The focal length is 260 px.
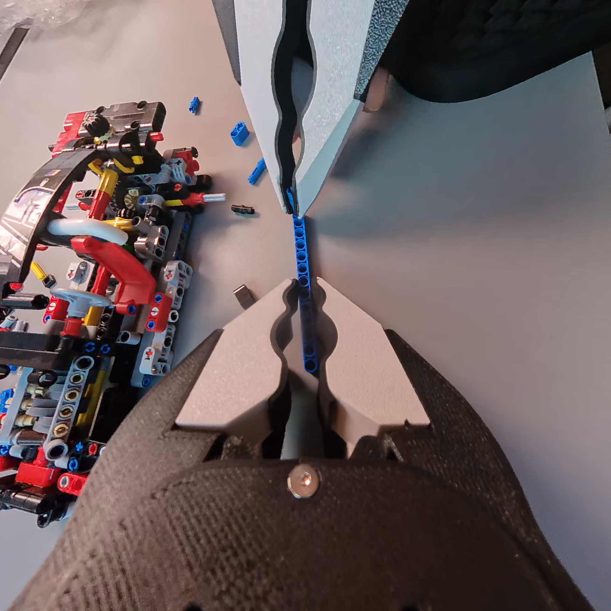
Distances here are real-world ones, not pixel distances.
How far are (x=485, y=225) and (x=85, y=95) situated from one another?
1.289 feet

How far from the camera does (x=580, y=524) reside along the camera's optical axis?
10.2 cm

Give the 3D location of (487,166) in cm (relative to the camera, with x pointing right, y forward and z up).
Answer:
(10.9, 15.3, 8.3)

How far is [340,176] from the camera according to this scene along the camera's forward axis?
0.569ft

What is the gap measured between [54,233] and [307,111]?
5.38 inches

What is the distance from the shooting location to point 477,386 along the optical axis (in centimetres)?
12.3

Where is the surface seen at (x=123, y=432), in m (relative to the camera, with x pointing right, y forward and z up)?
(-0.044, 0.062, -0.031)

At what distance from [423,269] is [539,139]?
0.345 feet

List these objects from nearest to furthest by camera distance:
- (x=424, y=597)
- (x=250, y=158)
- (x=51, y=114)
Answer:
(x=424, y=597) < (x=250, y=158) < (x=51, y=114)

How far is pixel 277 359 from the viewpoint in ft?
0.271

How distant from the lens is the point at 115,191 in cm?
17.4

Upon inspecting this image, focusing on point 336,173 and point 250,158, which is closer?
point 336,173

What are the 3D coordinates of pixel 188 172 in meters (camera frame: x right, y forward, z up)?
(-0.083, 0.182, 0.095)

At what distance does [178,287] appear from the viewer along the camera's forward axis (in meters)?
0.164

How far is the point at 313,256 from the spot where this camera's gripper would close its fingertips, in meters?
0.019

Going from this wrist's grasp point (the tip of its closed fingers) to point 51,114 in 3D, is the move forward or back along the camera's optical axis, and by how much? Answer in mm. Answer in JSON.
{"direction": "forward", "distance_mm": 118}

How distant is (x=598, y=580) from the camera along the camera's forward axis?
0.097 m

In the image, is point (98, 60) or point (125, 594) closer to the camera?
point (125, 594)

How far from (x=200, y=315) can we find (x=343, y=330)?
4.30 inches

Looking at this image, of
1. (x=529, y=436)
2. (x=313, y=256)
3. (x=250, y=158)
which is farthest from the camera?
(x=250, y=158)

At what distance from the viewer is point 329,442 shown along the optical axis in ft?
0.425

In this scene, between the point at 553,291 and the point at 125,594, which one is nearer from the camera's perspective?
the point at 125,594

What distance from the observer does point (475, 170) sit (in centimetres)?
15.4

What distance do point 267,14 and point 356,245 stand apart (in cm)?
10.9

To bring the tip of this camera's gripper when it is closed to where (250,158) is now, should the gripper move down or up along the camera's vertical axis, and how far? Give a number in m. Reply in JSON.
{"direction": "up", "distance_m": 0.098}

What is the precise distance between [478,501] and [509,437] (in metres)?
0.089

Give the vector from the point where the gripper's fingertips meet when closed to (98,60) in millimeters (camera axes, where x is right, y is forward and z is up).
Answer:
(-227, 128, 253)
